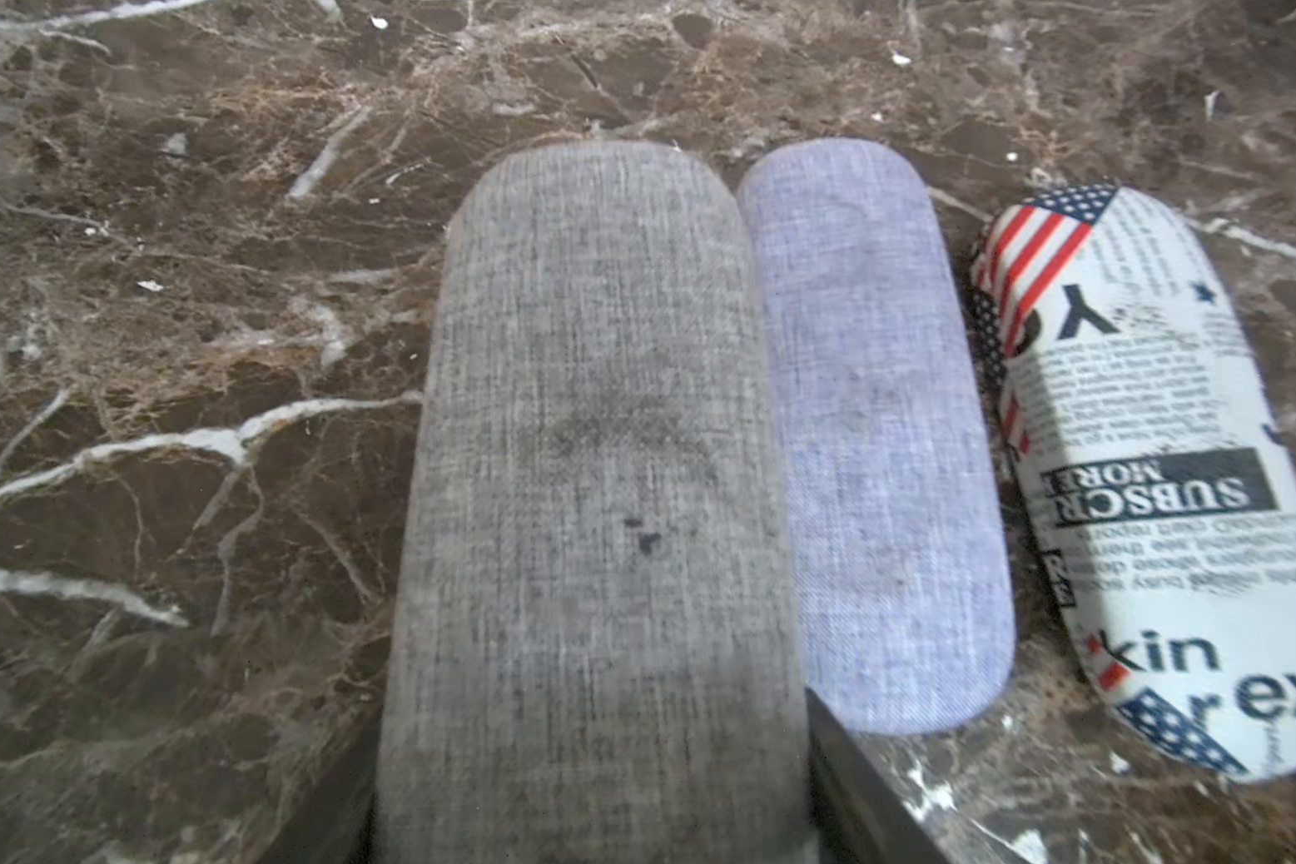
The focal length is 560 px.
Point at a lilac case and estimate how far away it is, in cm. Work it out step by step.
Pixel: (875, 442)
Opposite edges: (838, 139), (924, 734)
Span in the image = √((924 − 838)² + (734 − 139)²) = 601 px
True span ≈ 15.6 cm
Distance = focal length × true span ÷ span in the image = 560 × 15.6 ÷ 601 = 14.5 cm
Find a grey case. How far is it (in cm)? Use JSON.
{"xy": [583, 469], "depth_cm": 8.1}
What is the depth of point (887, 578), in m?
0.135
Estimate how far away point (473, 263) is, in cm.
9.8
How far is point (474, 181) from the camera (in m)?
0.196
